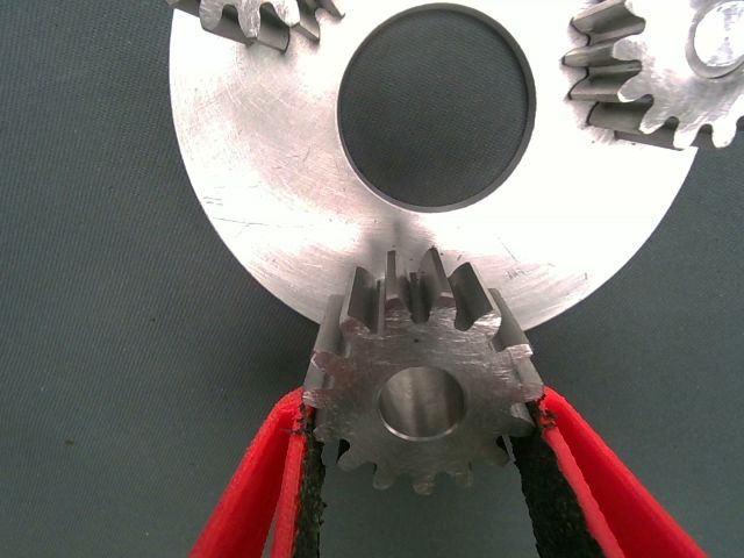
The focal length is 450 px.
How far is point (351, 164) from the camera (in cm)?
12.0
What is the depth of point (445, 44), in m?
0.111
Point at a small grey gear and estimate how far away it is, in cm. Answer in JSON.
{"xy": [422, 395], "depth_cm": 8.5}
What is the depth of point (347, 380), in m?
0.076
